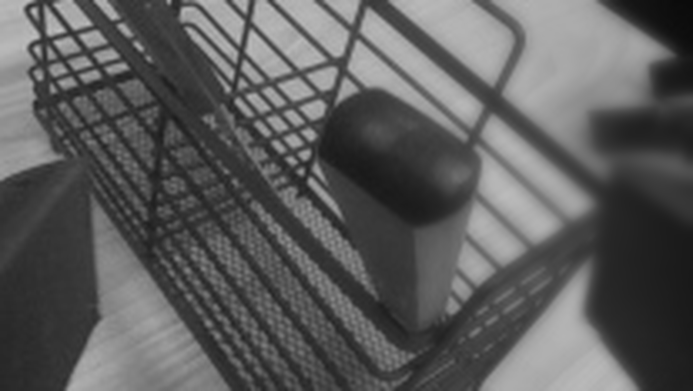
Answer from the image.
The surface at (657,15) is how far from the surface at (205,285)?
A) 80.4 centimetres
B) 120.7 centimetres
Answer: B
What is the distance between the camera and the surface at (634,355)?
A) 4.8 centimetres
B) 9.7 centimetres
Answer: B
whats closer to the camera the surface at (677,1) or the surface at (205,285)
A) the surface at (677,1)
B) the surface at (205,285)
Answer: B
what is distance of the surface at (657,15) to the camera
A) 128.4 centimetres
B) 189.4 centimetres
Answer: A
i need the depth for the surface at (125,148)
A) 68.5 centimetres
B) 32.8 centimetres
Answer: B
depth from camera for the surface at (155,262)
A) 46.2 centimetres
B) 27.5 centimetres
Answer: B
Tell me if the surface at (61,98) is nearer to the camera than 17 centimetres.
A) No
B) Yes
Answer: A
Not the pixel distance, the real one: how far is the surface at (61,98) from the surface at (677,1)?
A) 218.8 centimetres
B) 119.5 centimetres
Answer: B
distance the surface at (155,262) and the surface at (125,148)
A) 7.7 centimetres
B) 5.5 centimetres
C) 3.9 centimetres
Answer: A
